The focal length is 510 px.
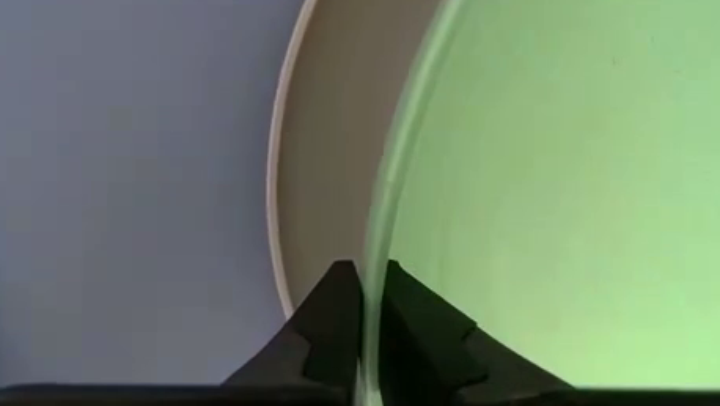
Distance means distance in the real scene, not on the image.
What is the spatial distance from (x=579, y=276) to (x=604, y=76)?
0.182 ft

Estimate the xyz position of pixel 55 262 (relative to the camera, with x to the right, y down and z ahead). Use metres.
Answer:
(-0.102, 0.020, 0.162)

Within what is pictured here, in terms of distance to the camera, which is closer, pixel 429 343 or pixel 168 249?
pixel 429 343

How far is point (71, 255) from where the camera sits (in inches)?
6.36

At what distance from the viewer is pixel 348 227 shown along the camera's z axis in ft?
0.532

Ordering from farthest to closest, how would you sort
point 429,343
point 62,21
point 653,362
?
1. point 653,362
2. point 62,21
3. point 429,343

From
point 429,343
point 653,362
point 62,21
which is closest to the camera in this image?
point 429,343

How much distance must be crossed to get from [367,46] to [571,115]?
5.9 centimetres

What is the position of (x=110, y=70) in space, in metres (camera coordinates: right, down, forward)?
(-0.077, -0.041, 0.149)

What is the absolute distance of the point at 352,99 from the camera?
0.504 feet

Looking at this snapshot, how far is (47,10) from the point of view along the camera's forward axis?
0.144m

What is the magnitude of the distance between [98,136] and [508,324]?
5.33 inches

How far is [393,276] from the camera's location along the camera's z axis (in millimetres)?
97

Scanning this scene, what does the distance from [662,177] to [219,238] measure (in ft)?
0.437

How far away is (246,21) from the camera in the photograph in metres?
0.151

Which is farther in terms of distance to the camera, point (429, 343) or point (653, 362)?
point (653, 362)

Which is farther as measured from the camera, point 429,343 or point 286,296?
point 286,296

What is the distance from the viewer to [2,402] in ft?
0.108

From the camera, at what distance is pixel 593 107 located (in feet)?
0.447

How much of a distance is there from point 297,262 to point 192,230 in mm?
36

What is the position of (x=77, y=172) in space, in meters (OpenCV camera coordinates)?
(-0.090, -0.010, 0.155)

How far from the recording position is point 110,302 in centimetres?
16.7

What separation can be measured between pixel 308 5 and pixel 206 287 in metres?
0.097
